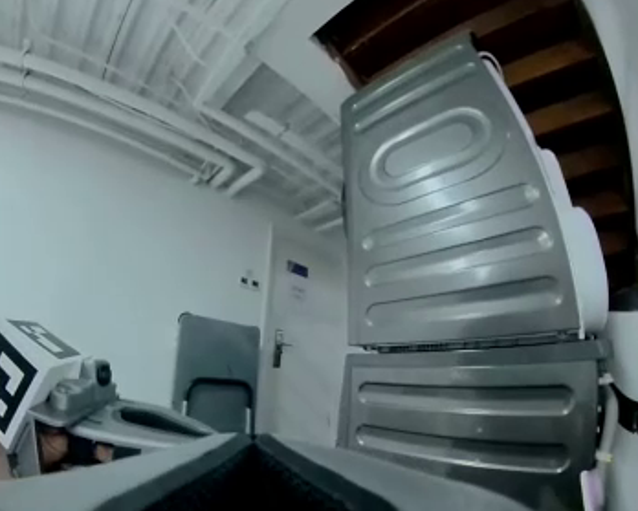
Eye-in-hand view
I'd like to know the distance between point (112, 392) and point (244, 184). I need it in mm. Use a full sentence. The Euclidean distance from point (112, 392) to point (244, 184) measures 2206 millimetres.
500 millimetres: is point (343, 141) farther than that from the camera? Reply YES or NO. YES.
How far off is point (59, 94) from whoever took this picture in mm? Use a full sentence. The distance from the camera to point (59, 94) is 1152 millimetres.
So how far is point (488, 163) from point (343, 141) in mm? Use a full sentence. The 3D distance between point (488, 163) and point (343, 141) comes to 463 millimetres.
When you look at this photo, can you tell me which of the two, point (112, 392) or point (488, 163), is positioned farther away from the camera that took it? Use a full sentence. Out of point (112, 392) and point (488, 163), the one further from the camera is point (488, 163).
